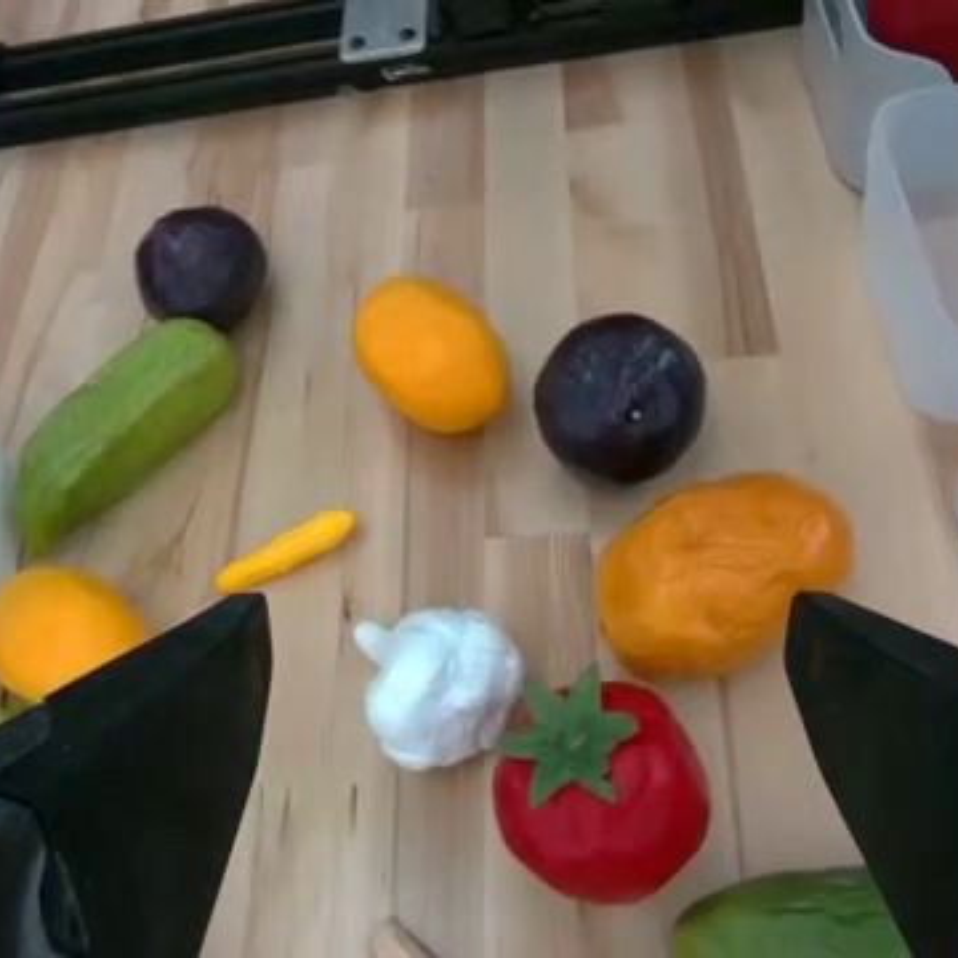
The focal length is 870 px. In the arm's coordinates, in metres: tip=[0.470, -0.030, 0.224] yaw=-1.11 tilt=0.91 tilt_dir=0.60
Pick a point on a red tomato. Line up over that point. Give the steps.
Red tomato: at (602, 794)
Going straight down, the gripper lands at: (586, 849)
Error right in the picture ≈ 0.006 m
Error up in the picture ≈ 0.014 m
Picture right, in the arm's axes = (cos(yaw), sin(yaw)) = (cos(-1.11), sin(-1.11)) = (0.445, -0.896)
Picture up, in the arm's axes = (-sin(yaw), cos(yaw)) = (0.896, 0.445)
Move = error right · picture right + error up · picture up = 0.006 · (0.445, -0.896) + 0.014 · (0.896, 0.445) = (0.015, 0.001) m
Target = tip + move = (0.470, -0.030) + (0.015, 0.001) = (0.485, -0.029) m
Length of the move = √(0.015² + 0.001²) = 0.015 m
Lined up already (within 0.02 m)? 0.015 < 0.02, so yes
